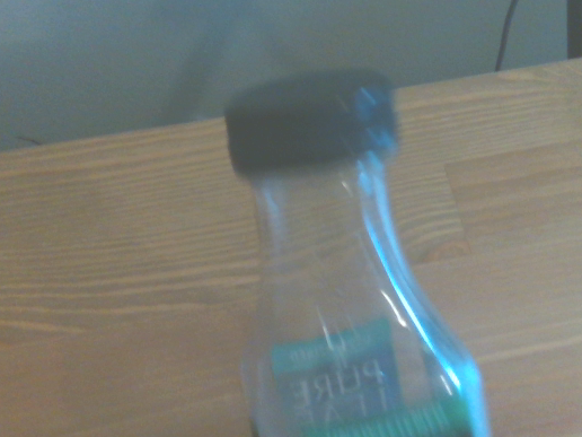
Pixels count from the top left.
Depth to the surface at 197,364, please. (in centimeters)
29.0cm
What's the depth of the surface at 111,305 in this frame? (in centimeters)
29.8cm
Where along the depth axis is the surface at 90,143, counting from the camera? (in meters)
0.323m
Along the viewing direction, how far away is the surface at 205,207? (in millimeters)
314mm
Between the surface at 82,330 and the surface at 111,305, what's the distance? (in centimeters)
1.5cm
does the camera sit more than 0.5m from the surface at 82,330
no
